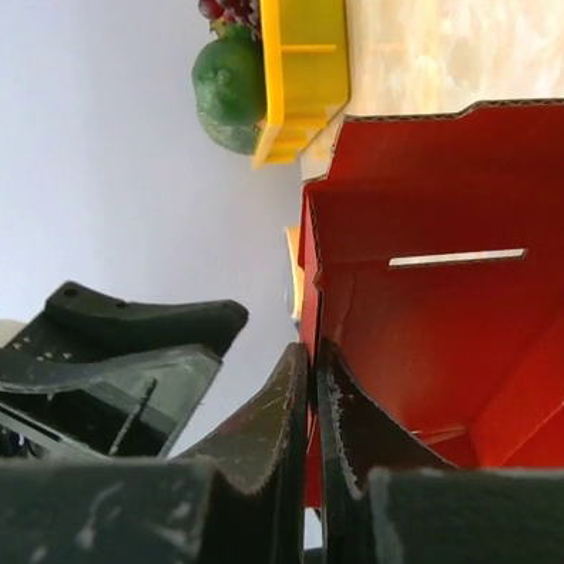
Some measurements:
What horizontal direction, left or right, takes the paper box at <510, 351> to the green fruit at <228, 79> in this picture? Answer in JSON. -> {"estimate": "left"}
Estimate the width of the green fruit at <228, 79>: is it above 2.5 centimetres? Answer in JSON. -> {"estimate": true}
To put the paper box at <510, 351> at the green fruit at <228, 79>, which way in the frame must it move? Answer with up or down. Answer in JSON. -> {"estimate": "up"}
